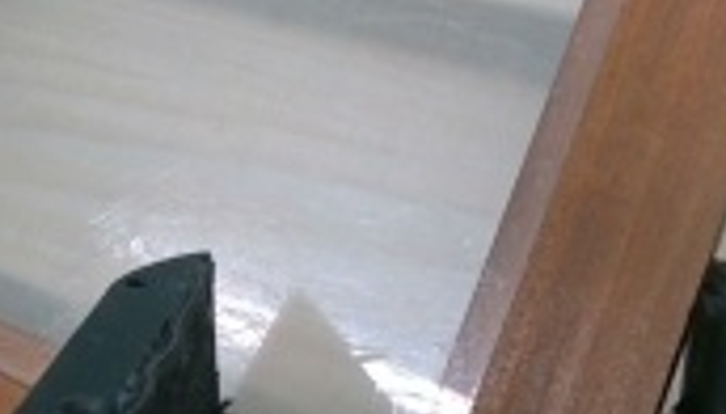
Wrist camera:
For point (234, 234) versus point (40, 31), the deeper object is point (40, 31).
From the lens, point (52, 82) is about 0.230 m away.
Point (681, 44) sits 0.092 m from the camera.
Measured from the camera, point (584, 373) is 0.085 m away.
